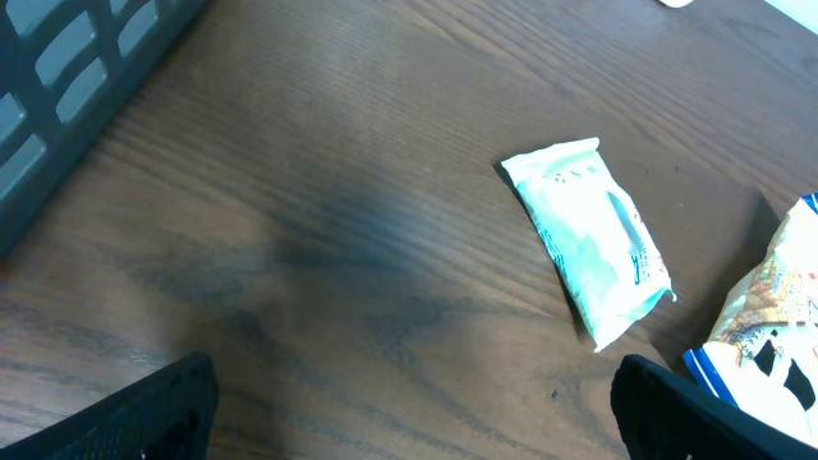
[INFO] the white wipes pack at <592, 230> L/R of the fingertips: Right
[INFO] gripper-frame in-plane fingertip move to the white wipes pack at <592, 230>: Right: 10.7 cm, down: 3.5 cm
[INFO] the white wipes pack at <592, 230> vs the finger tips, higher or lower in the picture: Higher
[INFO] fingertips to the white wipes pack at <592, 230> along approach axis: 14.9 cm
